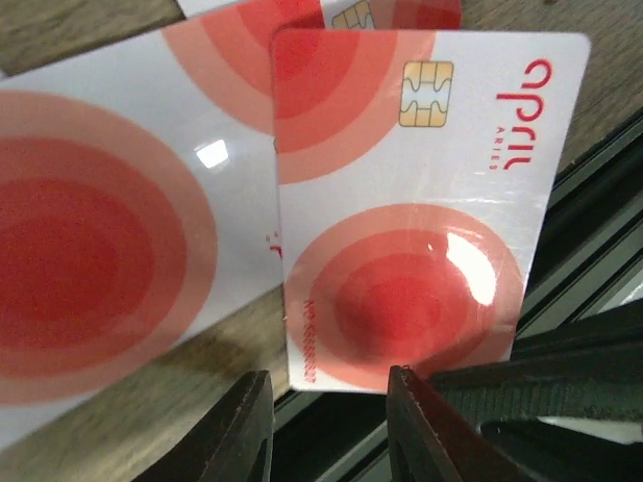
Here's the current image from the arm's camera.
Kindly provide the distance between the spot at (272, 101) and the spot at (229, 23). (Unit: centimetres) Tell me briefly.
About 1.4 centimetres apart.

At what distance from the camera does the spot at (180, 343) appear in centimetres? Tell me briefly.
The camera is 8.5 centimetres from the spot at (180, 343).

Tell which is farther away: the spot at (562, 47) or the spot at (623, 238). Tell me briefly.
I'd go with the spot at (623, 238).

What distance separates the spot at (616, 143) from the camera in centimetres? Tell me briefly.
17.2 centimetres, roughly.

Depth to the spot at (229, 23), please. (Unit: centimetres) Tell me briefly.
6.5 centimetres.

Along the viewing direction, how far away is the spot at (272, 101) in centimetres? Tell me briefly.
7.4 centimetres, roughly.

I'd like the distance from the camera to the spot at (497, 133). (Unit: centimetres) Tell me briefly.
About 7.7 centimetres from the camera.

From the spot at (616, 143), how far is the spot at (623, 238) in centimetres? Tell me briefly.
Roughly 4.5 centimetres in a straight line.

